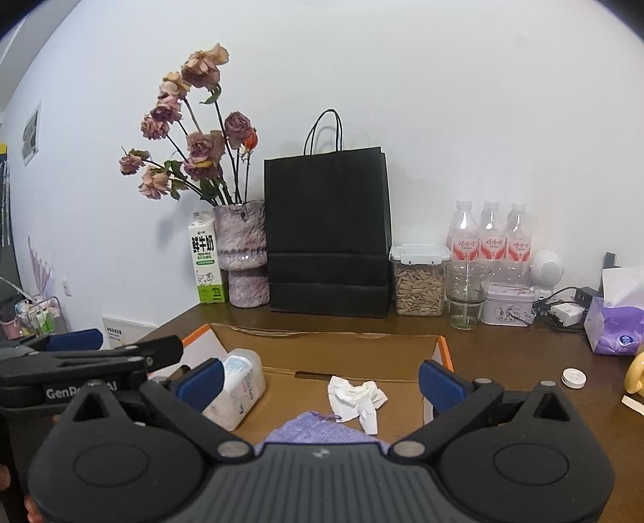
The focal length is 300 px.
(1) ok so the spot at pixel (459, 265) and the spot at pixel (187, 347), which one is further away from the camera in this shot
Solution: spot at pixel (459, 265)
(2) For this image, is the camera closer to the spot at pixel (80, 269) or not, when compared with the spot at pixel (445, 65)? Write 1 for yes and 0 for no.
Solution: 0
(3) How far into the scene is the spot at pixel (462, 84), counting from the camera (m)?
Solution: 0.488
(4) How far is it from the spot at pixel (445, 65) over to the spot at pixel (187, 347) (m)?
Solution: 0.742
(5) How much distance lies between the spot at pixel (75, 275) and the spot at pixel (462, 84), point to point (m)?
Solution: 1.716
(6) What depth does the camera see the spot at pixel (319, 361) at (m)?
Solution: 0.398
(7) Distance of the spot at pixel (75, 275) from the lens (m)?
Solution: 1.124
